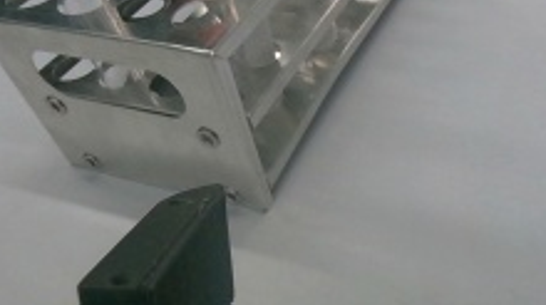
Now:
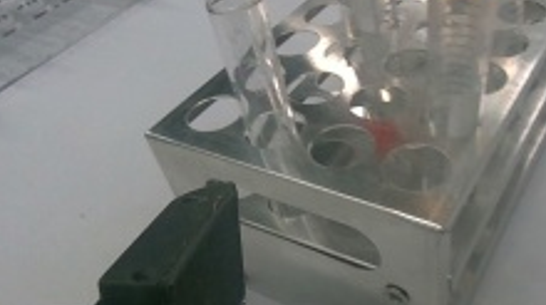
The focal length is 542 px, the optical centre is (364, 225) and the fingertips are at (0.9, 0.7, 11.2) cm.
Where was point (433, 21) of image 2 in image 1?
out of view
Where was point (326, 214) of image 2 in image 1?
[129, 63]
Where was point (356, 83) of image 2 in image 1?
out of view
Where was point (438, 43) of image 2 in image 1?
out of view
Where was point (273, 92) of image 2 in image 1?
out of view
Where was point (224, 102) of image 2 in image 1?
out of view
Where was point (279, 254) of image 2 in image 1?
[112, 124]
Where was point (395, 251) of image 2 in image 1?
[192, 89]
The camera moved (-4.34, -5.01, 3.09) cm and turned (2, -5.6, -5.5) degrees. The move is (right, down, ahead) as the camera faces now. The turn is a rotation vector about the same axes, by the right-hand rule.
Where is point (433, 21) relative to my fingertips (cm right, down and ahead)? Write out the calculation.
Match in image 1: out of view, so can't triangulate
Depth ≈ 13.1 cm
Right of the camera = (x - centre x) · depth / focal length = (433 - 364) · 13.1 / 542 = 1.7 cm
Down from the camera = (y - centre y) · depth / focal length = (21 - 225) · 13.1 / 542 = -4.9 cm
Offset = (right, down, depth) - fingertips = (1.7, -4.9, 13.1) - (0.9, 0.7, 11.2) = (0.8, -5.6, 1.9) cm
Between the fingers? no
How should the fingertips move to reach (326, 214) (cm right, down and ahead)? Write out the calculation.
Match in image 1: (129, 63)
Lens distortion: small
With the camera's turn undone = (129, 63) rotated by (-2, 5.6, 5.5) degrees = (206, 70)
Shift in y = 70 - 214 = -144 px
Pixels from centre = 70 - 225 = -155 px
Depth = (focal length · move down - pixels from centre · move ahead) / shift = (542 · (-5.01) - (-155) · 3.09) / (-144) = (-2715.42 - (-478.95)) / (-144) = -2236.47 / (-144) = 15.5 cm
Right of the camera = (x - centre x) · depth / focal length = (326 - 364) · 15.5 / 542 = -1.1 cm
Down from the camera = (y - centre y) · depth / focal length = (214 - 225) · 15.5 / 542 = -0.3 cm
Offset = (right, down, depth) - fingertips = (-1.1, -0.3, 15.5) - (0.9, 0.7, 11.2) = (-2.0, -1.0, 4.3) cm
Between the fingers? no
